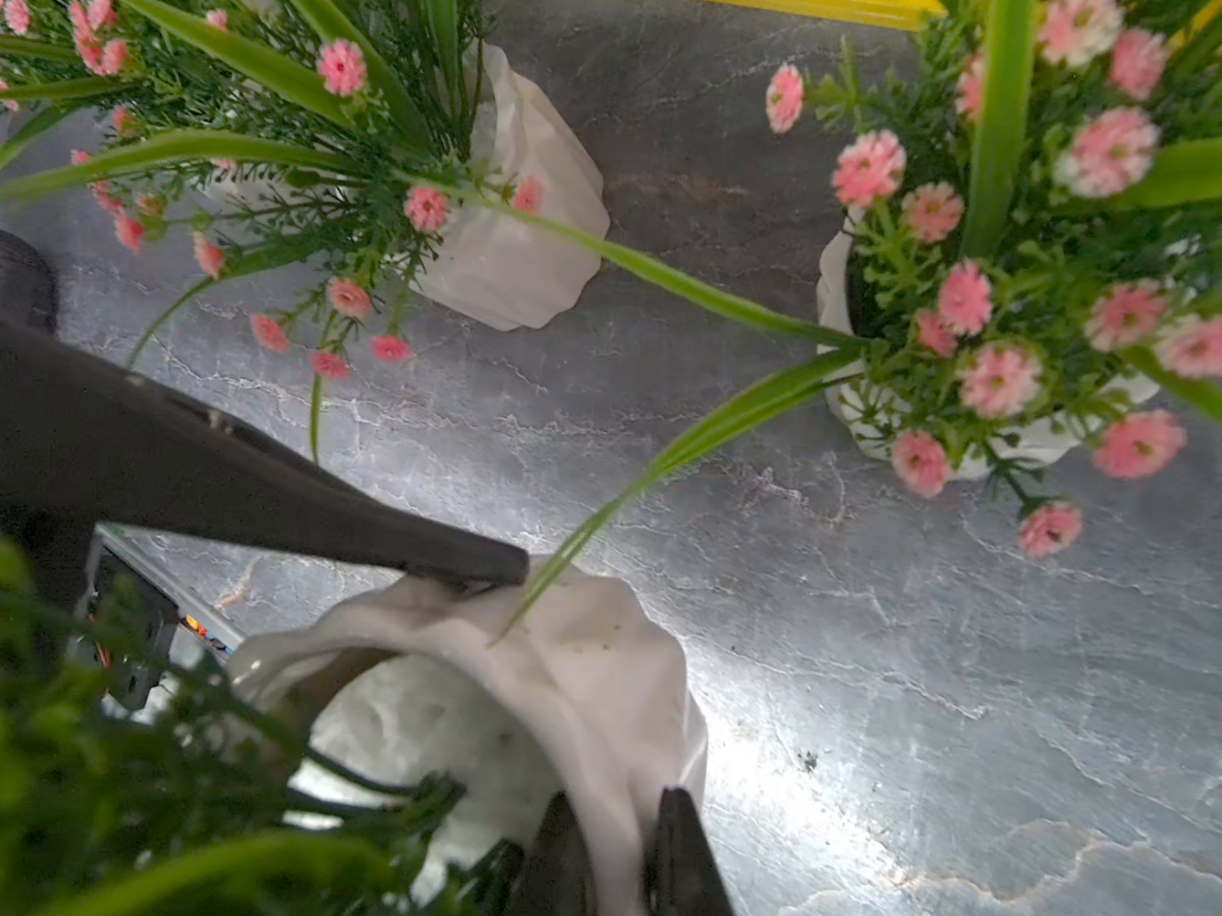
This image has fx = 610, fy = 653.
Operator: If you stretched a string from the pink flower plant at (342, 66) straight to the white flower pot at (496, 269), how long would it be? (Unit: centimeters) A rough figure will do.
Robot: 10
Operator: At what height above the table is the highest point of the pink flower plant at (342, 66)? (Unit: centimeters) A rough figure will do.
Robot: 15
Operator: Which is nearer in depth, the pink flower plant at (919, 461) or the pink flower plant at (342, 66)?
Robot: pink flower plant at (919, 461)
